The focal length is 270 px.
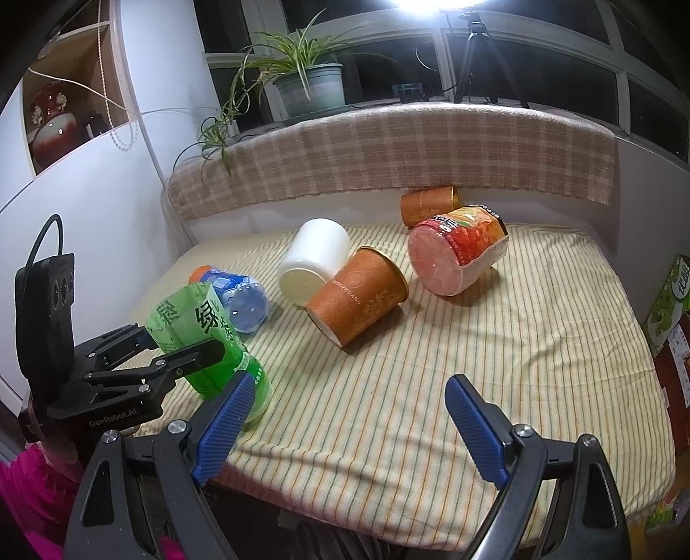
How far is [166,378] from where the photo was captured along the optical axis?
0.13 m

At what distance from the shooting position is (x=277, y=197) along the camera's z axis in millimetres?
471

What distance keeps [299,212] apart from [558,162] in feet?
1.54

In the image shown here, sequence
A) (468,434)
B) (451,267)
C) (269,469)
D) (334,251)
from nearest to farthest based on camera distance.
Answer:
1. (468,434)
2. (269,469)
3. (451,267)
4. (334,251)

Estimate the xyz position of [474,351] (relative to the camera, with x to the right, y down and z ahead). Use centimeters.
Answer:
(11.8, 5.1, 22.5)

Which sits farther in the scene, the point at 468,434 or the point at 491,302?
the point at 491,302

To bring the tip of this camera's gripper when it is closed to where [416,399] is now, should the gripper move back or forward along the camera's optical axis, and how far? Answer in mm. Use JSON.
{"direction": "forward", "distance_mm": 76}

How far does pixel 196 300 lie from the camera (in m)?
0.16

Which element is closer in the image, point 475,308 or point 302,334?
point 475,308

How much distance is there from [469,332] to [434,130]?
0.29 meters

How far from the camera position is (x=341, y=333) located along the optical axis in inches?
9.36

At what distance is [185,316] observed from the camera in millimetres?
157

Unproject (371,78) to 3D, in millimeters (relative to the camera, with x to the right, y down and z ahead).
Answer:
(97, -911, 826)

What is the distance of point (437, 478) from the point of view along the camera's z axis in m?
0.15

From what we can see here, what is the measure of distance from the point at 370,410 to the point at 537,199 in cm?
40.1

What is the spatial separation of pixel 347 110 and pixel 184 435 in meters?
0.57

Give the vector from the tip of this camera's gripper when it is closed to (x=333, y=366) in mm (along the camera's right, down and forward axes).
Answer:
(-15, 31, 121)

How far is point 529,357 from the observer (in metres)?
0.20

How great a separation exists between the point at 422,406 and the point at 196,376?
179 millimetres

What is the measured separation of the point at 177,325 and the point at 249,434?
0.400 feet

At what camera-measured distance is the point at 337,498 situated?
0.15 metres

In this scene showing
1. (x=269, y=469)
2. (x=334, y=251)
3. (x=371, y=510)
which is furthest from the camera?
(x=334, y=251)

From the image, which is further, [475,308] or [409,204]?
[409,204]

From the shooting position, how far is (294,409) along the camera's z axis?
0.22 metres

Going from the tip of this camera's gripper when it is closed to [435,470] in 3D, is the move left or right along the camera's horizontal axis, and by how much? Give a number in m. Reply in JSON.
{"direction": "right", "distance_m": 0.063}

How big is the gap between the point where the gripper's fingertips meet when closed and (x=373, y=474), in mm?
102

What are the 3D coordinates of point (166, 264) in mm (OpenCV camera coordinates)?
(-467, -83, 561)
